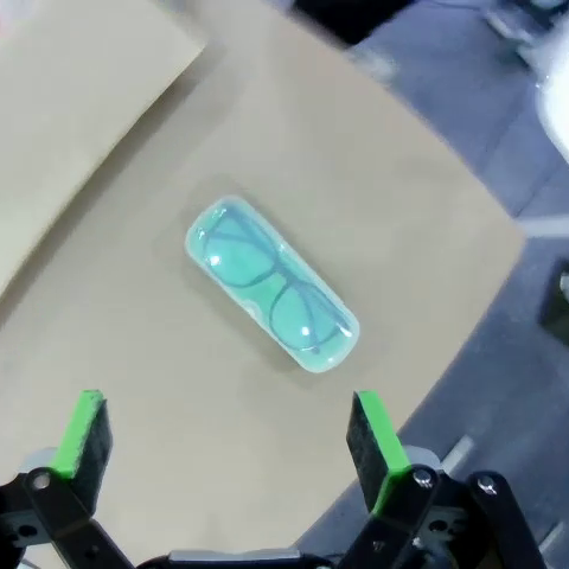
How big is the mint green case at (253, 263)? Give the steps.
Actual span ≈ 16.1 cm
Edge pixels: (202, 212), (345, 356)
Apparent span = √((345 − 202)² + (356 − 212)²) = 203 px
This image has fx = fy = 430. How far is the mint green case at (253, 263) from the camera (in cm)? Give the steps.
Depth = focal length × actual span ÷ apparent span = 430 × 16.1 ÷ 203 = 34.1 cm
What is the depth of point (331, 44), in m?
0.349
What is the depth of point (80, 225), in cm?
33.0
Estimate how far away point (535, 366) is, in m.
1.413
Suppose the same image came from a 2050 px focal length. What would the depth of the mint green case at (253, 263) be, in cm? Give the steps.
Depth = focal length × actual span ÷ apparent span = 2050 × 16.1 ÷ 203 = 162.6 cm
